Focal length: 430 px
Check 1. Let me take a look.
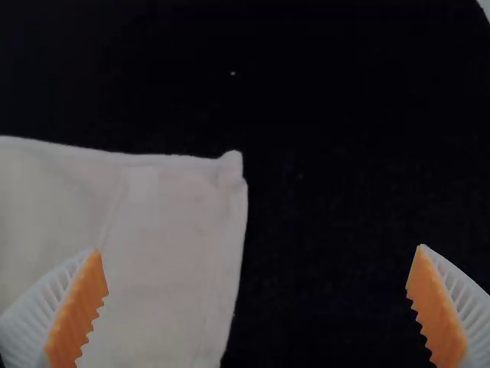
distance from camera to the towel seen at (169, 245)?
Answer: 24 cm
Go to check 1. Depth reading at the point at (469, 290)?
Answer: 10 cm
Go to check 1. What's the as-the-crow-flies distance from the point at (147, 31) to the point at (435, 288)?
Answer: 33 cm
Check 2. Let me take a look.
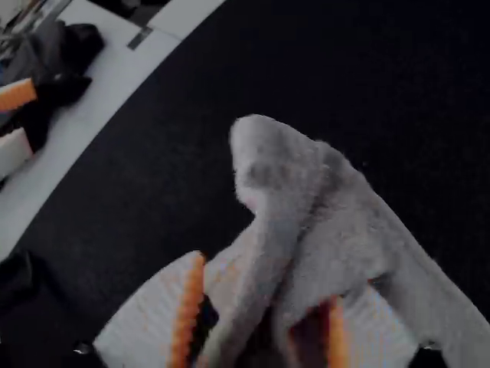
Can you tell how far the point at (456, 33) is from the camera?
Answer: 26 cm
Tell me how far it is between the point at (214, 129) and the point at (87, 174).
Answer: 19 cm
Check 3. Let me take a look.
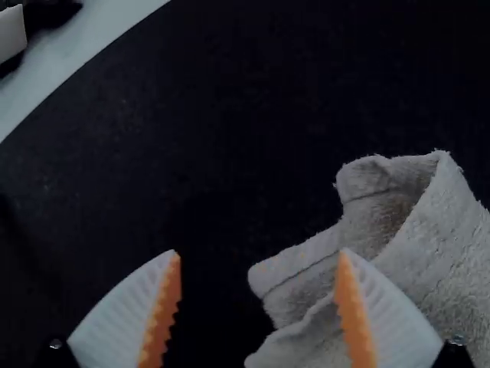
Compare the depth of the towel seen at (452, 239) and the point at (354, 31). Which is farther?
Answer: the point at (354, 31)
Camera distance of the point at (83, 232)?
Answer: 29 cm
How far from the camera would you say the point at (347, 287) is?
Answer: 13 cm
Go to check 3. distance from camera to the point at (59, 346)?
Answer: 9 cm
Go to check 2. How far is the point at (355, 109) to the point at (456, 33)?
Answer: 10 cm
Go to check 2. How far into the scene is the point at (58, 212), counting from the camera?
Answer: 46 cm
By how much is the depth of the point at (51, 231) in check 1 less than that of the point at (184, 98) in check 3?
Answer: 7 cm
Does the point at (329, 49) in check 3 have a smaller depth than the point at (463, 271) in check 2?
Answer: no
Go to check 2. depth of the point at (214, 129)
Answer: 36 cm
